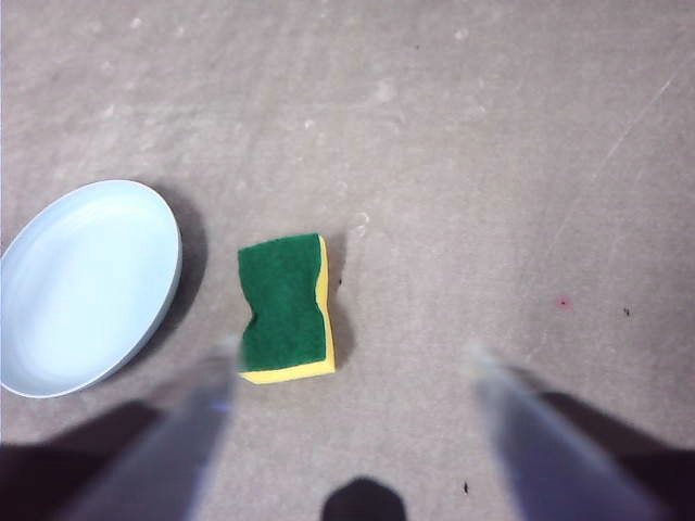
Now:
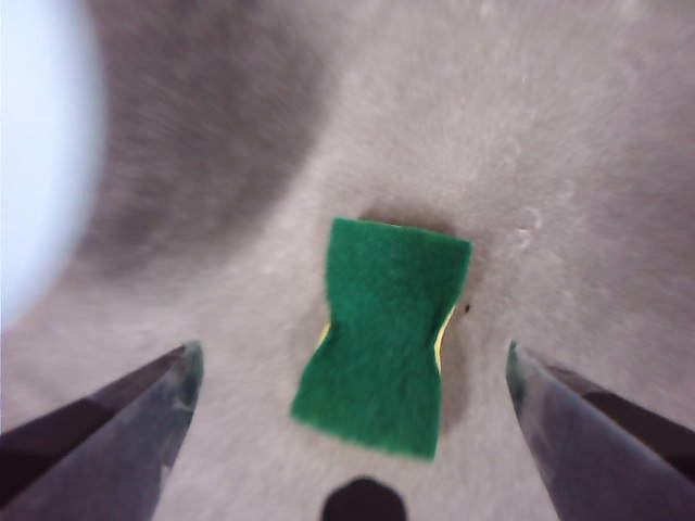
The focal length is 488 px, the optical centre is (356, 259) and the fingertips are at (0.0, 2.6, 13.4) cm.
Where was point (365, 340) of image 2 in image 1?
[270, 308]
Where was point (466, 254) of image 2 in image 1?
[317, 240]
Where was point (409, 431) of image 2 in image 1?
[306, 346]
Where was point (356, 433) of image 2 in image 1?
[275, 360]
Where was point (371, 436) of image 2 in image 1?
[285, 359]
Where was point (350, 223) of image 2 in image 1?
[247, 249]
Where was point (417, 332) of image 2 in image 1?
[298, 291]
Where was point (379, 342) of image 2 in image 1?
[278, 305]
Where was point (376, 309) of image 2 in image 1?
[272, 289]
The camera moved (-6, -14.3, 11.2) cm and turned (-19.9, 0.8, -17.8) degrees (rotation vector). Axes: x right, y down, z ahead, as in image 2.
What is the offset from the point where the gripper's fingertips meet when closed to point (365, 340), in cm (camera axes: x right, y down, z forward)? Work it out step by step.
Same point in image 1: (270, 308)
Lens distortion: small
Without the rotation = (270, 308) rotated by (19.9, -0.8, 17.8) degrees = (276, 107)
Shift in y = 107 - 340 = -233 px
Pixels from centre = 107 - 259 = -152 px
Depth = (focal length · move down - pixels from centre · move ahead) / shift = (488 · (-14.3) - (-152) · 11.2) / (-233) = (-6978.4 - (-1702.4)) / (-233) = -5276 / (-233) = 22.6 cm
Right of the camera = (x - centre x) · depth / focal length = (365 - 356) · 22.6 / 488 = 0.4 cm
Down from the camera = (y - centre y) · depth / focal length = (340 - 259) · 22.6 / 488 = 3.8 cm
From the fingertips = (right, down, depth) - fingertips = (0.4, 3.8, 22.6) - (0.0, 2.6, 13.4) = (0.4, 1.2, 9.2) cm
Between the fingers? no
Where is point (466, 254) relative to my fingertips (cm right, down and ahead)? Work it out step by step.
Same point in image 1: (317, 240)
Lens distortion: small
Without the rotation = (317, 240) rotated by (19.9, -0.8, 17.8) degrees = (343, 50)
Shift in y = 50 - 254 = -204 px
Pixels from centre = 50 - 259 = -209 px
Depth = (focal length · move down - pixels from centre · move ahead) / shift = (488 · (-14.3) - (-209) · 11.2) / (-204) = (-6978.4 - (-2340.8)) / (-204) = -4637.6 / (-204) = 22.7 cm
Right of the camera = (x - centre x) · depth / focal length = (466 - 356) · 22.7 / 488 = 5.1 cm
Down from the camera = (y - centre y) · depth / focal length = (254 - 259) · 22.7 / 488 = -0.2 cm
From the fingertips = (right, down, depth) - fingertips = (5.1, -0.2, 22.7) - (0.0, 2.6, 13.4) = (5.1, -2.8, 9.3) cm
Between the fingers? no
